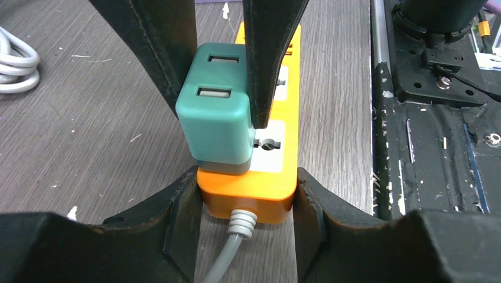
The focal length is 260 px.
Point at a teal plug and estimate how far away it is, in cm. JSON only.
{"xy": [212, 104], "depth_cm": 8.8}
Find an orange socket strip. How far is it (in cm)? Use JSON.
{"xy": [256, 191], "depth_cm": 11.7}
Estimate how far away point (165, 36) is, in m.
0.078
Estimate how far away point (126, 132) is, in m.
0.196
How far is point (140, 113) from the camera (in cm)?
20.4
